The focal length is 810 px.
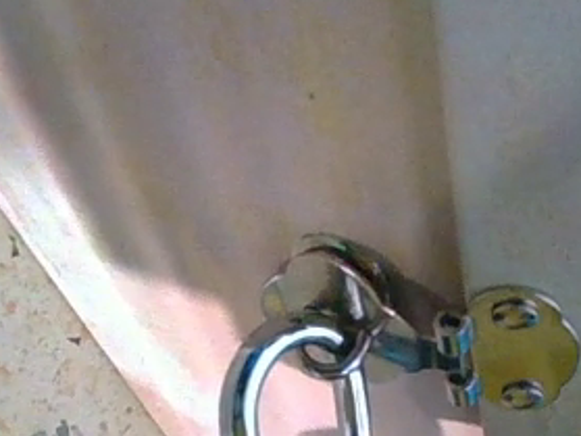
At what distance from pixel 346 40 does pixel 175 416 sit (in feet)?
0.329

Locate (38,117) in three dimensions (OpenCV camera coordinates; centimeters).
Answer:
(-2.9, -1.1, 9.9)

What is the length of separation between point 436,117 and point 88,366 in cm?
9.2

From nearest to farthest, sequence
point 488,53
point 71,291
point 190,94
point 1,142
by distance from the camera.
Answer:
1. point 488,53
2. point 190,94
3. point 1,142
4. point 71,291

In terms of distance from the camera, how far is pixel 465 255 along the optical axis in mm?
79

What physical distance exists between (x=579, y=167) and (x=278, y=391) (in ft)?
0.238

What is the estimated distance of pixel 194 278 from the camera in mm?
111

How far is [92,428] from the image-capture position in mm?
143

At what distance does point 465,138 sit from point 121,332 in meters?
0.081

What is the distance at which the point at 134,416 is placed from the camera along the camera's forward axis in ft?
0.506

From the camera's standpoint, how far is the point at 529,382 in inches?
3.56

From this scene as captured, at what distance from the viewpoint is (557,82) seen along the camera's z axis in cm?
6.2

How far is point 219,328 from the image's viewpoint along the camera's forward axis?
0.387 ft

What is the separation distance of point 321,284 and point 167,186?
0.022 m

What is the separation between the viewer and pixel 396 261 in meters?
0.087

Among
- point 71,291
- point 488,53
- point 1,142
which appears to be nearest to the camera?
point 488,53

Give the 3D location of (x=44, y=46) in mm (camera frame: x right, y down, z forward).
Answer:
(-25, -17, 89)

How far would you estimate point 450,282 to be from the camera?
0.085 metres

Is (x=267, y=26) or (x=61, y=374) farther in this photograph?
(x=61, y=374)

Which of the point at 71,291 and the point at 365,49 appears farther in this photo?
the point at 71,291

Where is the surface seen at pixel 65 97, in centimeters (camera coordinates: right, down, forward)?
(-2.5, -1.3, 9.4)

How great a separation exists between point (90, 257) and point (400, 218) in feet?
0.181

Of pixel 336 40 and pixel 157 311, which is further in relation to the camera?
pixel 157 311
